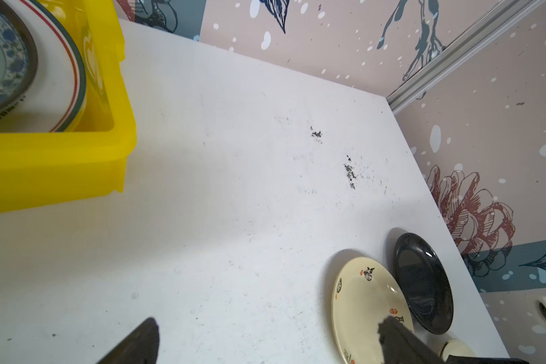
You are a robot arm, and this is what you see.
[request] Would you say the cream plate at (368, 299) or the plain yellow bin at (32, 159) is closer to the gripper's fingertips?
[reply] plain yellow bin
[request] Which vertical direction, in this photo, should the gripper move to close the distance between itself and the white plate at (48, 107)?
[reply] up
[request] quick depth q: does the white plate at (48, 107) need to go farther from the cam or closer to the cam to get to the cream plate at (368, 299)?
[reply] farther
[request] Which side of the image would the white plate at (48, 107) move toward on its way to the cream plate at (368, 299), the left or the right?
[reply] right
